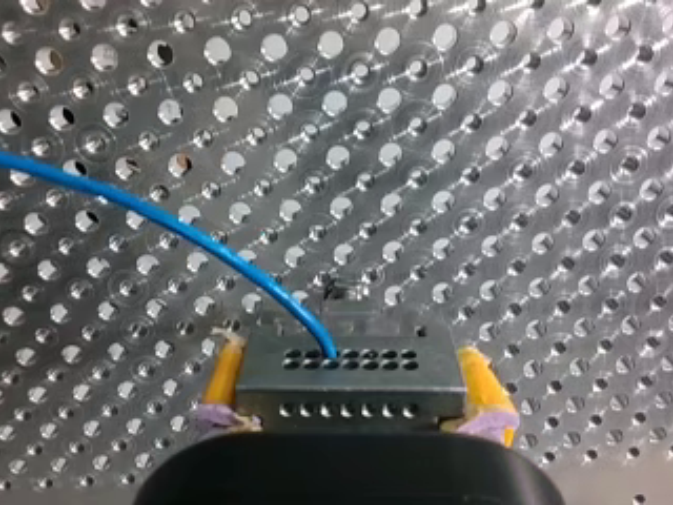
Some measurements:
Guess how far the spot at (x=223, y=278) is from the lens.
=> Looks like 26.3 cm.
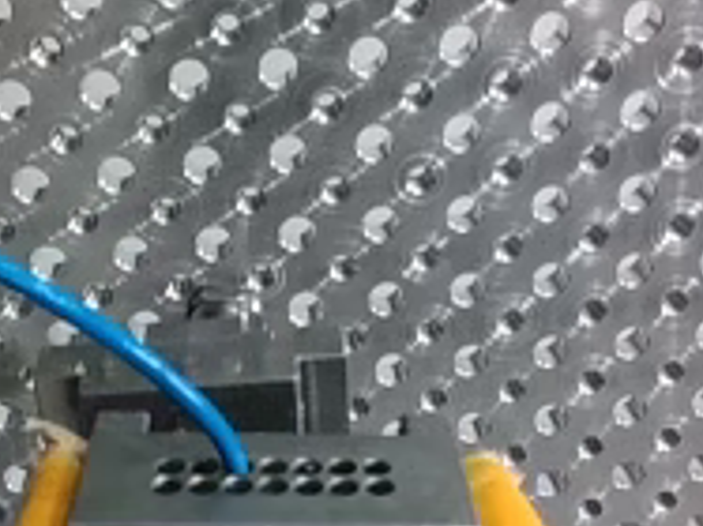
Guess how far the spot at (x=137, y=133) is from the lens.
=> Looks like 25.6 cm.
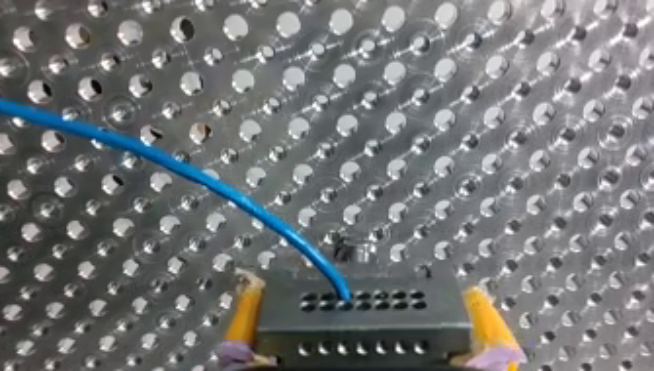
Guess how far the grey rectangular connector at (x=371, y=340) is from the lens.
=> Looks like 11.1 cm.
